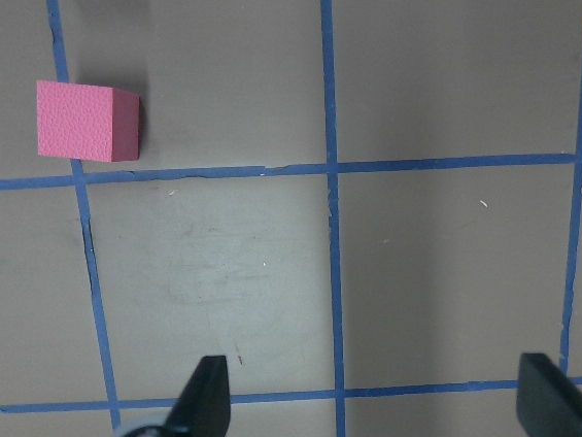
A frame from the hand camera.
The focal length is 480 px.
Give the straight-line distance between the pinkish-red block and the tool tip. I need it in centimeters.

34.1

